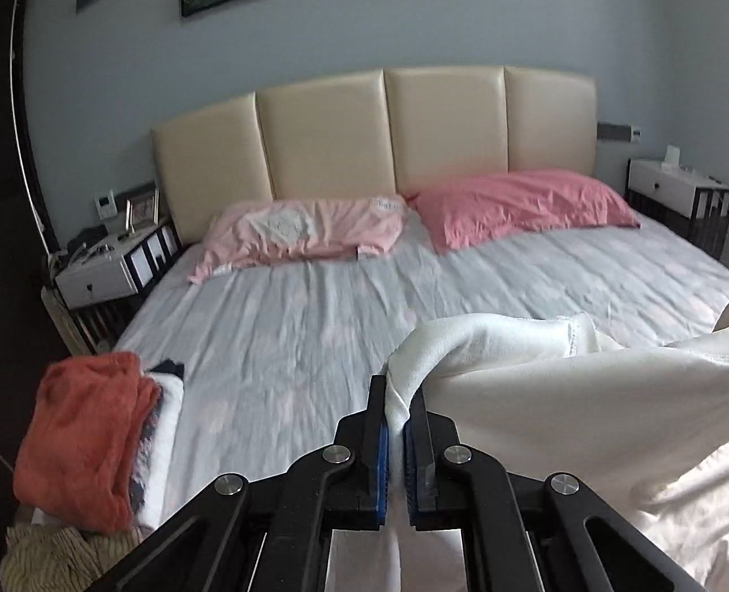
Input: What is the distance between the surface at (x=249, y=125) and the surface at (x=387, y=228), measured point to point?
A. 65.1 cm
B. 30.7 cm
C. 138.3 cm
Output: A
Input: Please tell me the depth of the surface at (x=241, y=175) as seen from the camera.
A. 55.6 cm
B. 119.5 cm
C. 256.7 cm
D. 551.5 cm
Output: B
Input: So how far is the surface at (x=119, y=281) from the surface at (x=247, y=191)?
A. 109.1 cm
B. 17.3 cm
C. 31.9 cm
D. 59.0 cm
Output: D
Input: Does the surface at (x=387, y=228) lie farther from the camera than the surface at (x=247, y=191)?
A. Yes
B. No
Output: B
